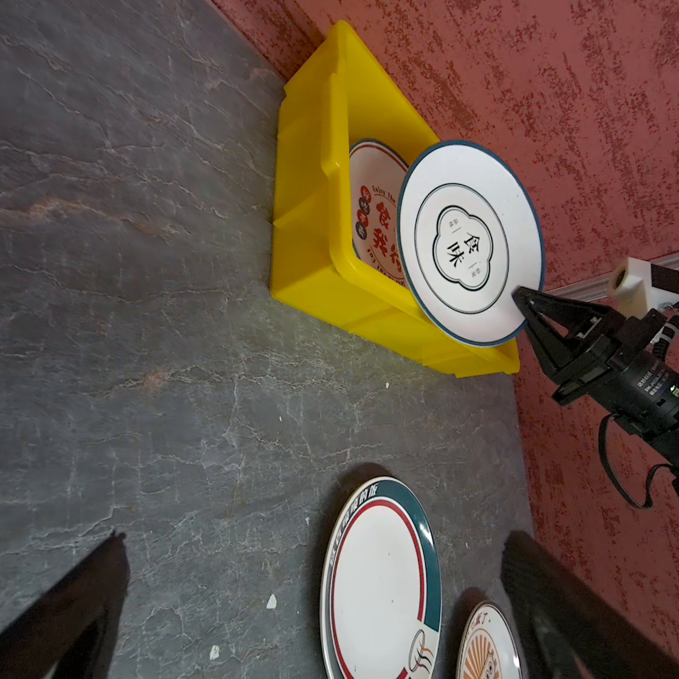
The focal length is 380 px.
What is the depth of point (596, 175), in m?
0.553
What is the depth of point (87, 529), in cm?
20.3
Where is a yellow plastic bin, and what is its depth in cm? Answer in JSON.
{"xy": [344, 104], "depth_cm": 31.2}
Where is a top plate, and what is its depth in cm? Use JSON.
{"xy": [472, 253], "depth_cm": 36.7}
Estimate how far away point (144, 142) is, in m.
0.283
